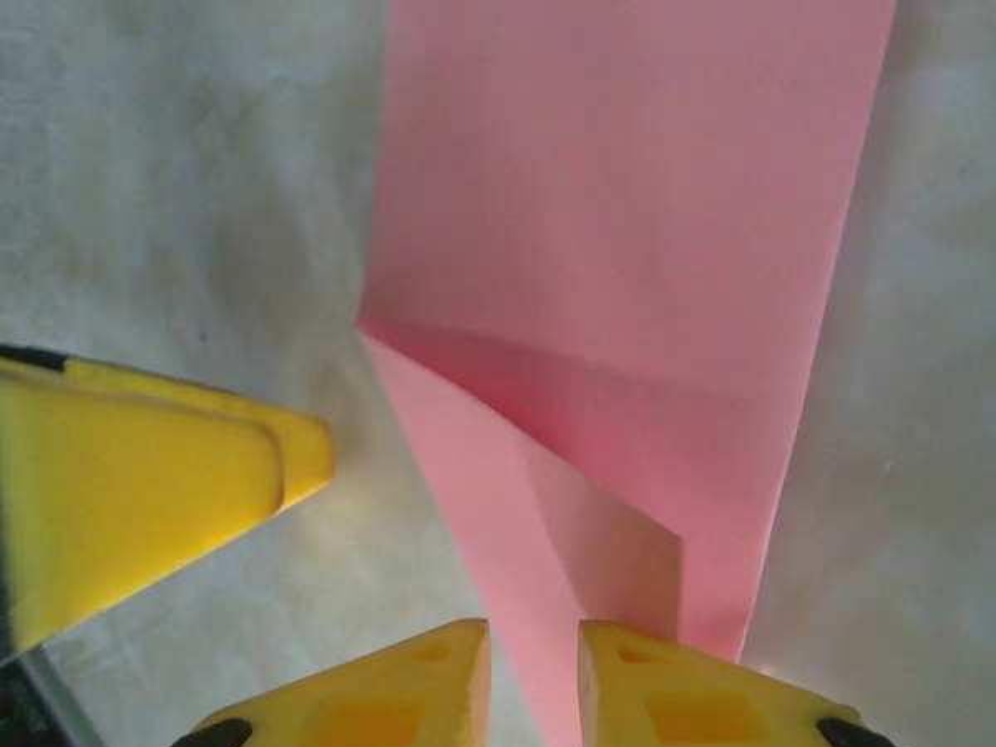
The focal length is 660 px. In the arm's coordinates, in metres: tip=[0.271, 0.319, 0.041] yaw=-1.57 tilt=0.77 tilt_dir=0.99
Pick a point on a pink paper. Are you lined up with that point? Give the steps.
Pink paper: at (615, 181)
Spot straight below the gripper: (633, 598)
Gap right in the picture ≈ -0.004 m
Gap up in the picture ≈ 0.073 m
Picture right, in the arm's axes = (cos(yaw), sin(yaw)) = (cos(-1.57), sin(-1.57)) = (0.001, -1.000)
Picture up, in the arm's axes = (-sin(yaw), cos(yaw)) = (1.000, 0.001)
Move = gap right · picture right + gap up · picture up = -0.004 · (0.001, -1.000) + 0.073 · (1.000, 0.001) = (0.073, 0.004) m
Goal = tip + move = (0.271, 0.319) + (0.073, 0.004) = (0.344, 0.323) m
Length of the move = √(0.073² + 0.004²) = 0.073 m
Lined up (within 0.02 m)? 0.073 ≥ 0.02, so no
